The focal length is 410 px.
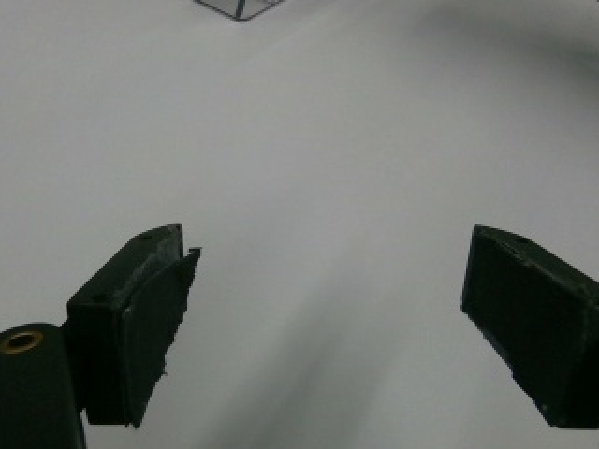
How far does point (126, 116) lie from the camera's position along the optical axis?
0.25m

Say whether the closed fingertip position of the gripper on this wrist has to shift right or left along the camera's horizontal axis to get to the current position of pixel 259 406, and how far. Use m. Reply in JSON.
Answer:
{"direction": "left", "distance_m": 0.023}

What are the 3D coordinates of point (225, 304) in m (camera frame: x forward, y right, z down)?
(0.180, -0.033, 0.036)

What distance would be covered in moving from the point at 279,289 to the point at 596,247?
0.18m

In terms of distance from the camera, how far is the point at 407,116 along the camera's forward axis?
28.2 centimetres

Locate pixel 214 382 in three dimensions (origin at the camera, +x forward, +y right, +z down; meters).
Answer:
(0.159, -0.034, 0.063)

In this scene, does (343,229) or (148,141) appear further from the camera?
(148,141)

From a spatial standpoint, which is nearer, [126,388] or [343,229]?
[126,388]

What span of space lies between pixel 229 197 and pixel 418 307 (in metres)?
0.11

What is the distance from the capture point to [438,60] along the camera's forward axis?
0.33m

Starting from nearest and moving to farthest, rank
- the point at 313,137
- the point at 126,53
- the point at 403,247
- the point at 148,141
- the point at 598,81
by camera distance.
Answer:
the point at 403,247 → the point at 148,141 → the point at 313,137 → the point at 126,53 → the point at 598,81

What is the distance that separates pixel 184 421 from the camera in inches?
5.88

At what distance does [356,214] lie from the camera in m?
0.22

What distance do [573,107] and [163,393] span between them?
0.35 m

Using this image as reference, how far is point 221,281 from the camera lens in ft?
0.61

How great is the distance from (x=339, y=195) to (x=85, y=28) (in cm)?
23.7

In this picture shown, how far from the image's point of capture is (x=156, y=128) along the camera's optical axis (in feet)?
0.80

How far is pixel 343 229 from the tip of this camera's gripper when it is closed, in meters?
0.10

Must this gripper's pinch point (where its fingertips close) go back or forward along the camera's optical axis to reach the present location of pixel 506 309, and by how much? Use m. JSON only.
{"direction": "back", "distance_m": 0.026}

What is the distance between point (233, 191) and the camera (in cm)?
22.1

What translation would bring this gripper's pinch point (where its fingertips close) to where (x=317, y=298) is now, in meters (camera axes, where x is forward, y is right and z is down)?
(0.076, 0.001, 0.028)

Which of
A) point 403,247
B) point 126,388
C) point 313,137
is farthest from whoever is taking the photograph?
point 313,137

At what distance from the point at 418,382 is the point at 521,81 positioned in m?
0.28

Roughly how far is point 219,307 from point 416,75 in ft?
0.79

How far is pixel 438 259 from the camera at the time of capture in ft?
0.69

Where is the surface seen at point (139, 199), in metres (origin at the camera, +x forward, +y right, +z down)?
(0.210, -0.084, -0.013)
